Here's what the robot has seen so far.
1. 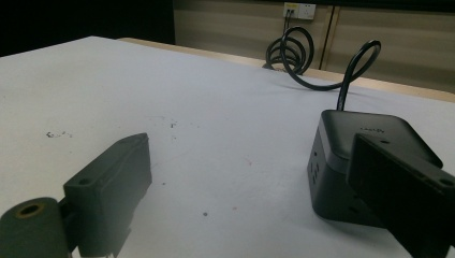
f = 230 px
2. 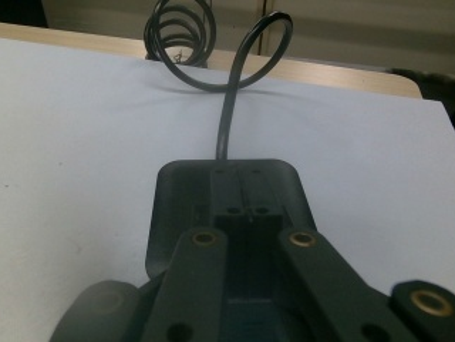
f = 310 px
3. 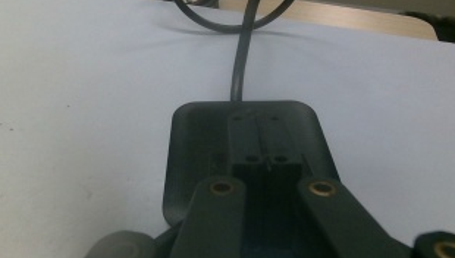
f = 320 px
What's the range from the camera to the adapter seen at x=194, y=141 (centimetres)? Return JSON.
{"value_cm": 9.7}
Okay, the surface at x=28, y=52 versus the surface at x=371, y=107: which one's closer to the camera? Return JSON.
{"value": "surface at x=371, y=107"}
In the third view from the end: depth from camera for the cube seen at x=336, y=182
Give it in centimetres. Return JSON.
{"value_cm": 14.4}
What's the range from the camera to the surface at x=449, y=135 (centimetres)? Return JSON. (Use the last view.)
{"value_cm": 20.8}
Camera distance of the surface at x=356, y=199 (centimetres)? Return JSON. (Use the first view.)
{"value_cm": 14.8}
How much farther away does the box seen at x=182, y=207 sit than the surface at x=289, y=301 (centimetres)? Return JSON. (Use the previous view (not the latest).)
{"value_cm": 2.2}
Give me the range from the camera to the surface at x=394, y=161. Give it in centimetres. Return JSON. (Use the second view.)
{"value_cm": 23.4}
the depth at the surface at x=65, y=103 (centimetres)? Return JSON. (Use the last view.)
{"value_cm": 22.0}
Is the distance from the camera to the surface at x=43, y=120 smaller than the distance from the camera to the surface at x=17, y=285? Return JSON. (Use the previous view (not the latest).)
{"value": false}
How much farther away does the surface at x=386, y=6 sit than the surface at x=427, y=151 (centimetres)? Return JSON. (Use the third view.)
{"value_cm": 109.7}
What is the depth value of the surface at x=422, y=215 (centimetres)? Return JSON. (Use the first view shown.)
{"value_cm": 6.1}
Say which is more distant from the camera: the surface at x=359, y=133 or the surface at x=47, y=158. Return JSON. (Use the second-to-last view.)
{"value": "surface at x=359, y=133"}
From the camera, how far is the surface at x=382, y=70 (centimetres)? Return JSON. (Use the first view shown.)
{"value_cm": 126.6}
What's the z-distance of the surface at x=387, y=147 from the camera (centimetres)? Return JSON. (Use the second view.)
{"value_cm": 24.6}
